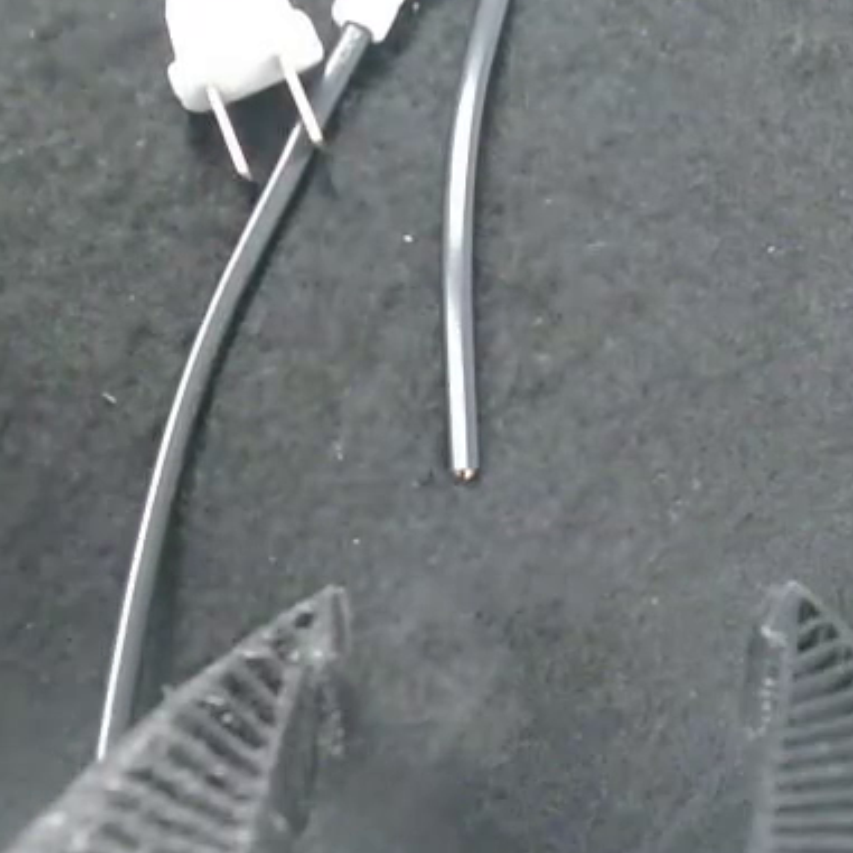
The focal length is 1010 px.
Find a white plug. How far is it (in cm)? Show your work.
Position in the image: (240, 39)
Opposite edges: (169, 72), (301, 72)
Apparent size = 301 − 169 = 132 px
Real size ≈ 2.0 cm
Distance = focal length × real size ÷ apparent size = 1010 × 2.0 ÷ 132 = 15.3 cm
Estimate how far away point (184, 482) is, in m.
0.159
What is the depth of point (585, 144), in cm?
17.5
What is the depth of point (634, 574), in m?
0.163
